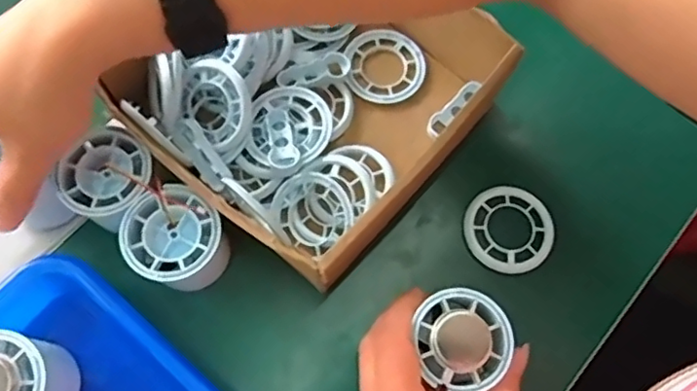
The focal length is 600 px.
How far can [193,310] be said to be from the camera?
385 millimetres

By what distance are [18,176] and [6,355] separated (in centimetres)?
9.2

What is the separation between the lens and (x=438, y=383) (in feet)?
1.04

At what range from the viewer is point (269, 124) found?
1.270 ft

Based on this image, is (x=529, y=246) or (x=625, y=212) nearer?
(x=529, y=246)

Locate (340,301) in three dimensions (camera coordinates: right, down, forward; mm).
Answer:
(-5, 66, 373)

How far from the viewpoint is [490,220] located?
39.2 centimetres

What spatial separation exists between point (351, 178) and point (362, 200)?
0.053ft

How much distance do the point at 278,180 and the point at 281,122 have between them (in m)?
0.04

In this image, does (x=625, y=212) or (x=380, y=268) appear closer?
(x=380, y=268)

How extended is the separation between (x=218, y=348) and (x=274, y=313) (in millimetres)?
42

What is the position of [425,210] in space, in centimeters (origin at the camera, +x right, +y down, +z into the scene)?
(5.2, 1.0, 40.0)

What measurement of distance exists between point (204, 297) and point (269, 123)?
0.392 ft

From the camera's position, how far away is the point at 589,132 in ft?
1.47

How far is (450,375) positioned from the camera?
0.32 m

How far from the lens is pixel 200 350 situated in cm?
38.3

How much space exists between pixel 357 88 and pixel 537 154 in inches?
6.28

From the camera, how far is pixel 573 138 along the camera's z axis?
17.97 inches

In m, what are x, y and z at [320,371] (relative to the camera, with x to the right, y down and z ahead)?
(-0.017, 0.107, 0.366)

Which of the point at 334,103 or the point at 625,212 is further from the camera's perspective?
the point at 625,212

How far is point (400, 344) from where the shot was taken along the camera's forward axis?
1.023 ft
